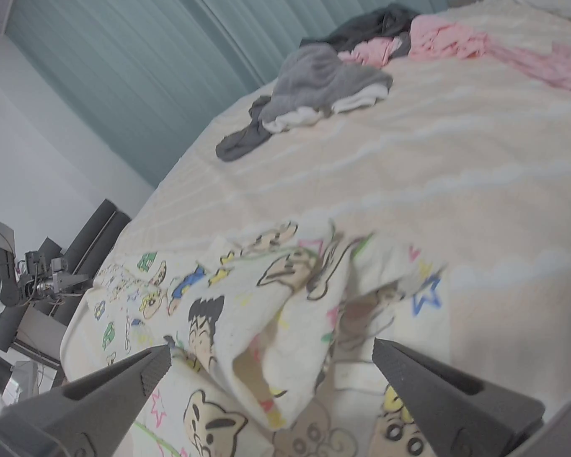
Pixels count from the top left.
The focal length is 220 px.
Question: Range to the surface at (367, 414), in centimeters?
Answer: 8.0

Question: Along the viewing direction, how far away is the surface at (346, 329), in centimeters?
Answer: 11.6

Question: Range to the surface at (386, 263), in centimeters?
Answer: 11.4

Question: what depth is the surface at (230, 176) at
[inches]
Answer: 15.2

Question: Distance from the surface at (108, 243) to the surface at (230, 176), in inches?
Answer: 80.4

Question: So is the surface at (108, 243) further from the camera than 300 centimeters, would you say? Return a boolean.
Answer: False

